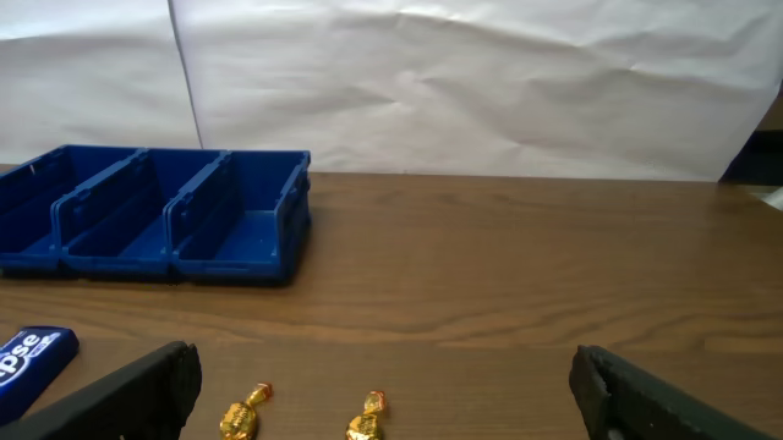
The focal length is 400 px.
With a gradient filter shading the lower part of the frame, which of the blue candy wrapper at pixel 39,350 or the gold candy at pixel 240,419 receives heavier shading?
The gold candy
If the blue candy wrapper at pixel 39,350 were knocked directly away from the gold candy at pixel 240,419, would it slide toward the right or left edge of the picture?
Left
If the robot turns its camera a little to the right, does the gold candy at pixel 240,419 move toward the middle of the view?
No
